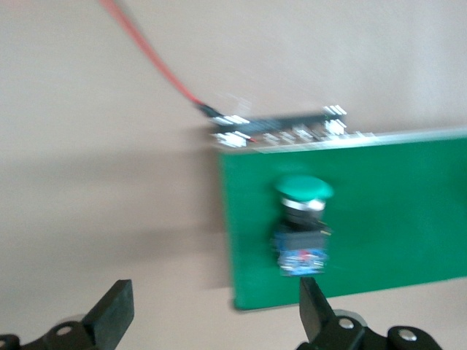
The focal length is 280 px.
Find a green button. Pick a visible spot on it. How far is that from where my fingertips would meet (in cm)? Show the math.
Where the fingertips would meet: at (218, 285), depth ≈ 16.4 cm
Green button: at (297, 187), depth ≈ 23.1 cm
Forward = object depth - fingertip depth = 23.1 - 16.4 = 6.7 cm
Right of the fingertips ≈ 6.0 cm
Down from the fingertips ≈ -5.4 cm
Total distance = √(forward² + right² + down²) = √(6.7² + 6.0² + (-5.4)²) = 10.5 cm
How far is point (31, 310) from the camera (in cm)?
31.3
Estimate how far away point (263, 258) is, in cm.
25.3
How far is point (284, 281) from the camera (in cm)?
26.1
